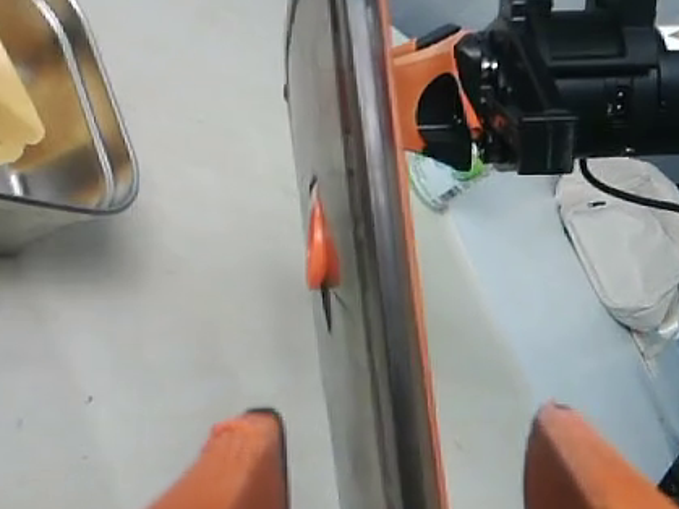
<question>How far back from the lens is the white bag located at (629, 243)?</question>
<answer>153.3 cm</answer>
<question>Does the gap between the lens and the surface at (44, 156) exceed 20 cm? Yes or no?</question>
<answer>yes</answer>
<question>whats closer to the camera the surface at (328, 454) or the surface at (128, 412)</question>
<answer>the surface at (128, 412)</answer>
